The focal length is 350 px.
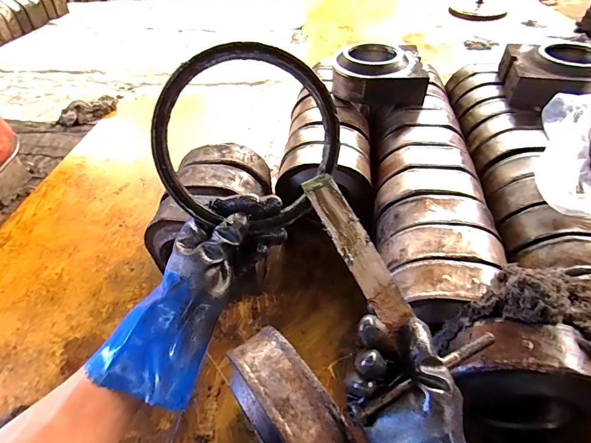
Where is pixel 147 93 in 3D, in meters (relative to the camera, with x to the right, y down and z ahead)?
(-0.883, -0.767, 2.087)

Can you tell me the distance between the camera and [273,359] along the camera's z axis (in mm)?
588

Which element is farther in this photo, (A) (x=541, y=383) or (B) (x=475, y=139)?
(B) (x=475, y=139)

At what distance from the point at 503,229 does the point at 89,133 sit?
1.86 metres

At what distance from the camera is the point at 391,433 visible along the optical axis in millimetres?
296

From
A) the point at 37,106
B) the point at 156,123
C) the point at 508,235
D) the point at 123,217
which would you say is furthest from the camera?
the point at 37,106

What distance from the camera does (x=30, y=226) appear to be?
1.27m

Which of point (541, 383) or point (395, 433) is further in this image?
point (541, 383)

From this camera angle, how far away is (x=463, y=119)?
3.914ft

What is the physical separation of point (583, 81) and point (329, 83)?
0.78 metres

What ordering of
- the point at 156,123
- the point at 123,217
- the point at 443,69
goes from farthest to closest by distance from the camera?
1. the point at 443,69
2. the point at 123,217
3. the point at 156,123

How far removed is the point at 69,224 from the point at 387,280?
1307 millimetres

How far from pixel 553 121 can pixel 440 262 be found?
0.66 metres

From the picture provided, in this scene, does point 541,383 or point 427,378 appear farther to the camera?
point 541,383

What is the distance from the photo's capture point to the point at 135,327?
34.0 centimetres

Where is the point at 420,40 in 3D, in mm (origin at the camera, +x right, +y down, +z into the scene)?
(883, -1281, 2464)

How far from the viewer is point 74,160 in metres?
1.63

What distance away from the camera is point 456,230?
770 mm

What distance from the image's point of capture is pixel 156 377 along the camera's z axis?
327 mm

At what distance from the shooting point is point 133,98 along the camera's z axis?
2.01 meters

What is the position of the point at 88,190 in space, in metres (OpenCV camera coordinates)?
(-0.835, -0.123, 1.405)

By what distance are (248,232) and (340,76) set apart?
95.4 centimetres

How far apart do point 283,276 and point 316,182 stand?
0.73 meters
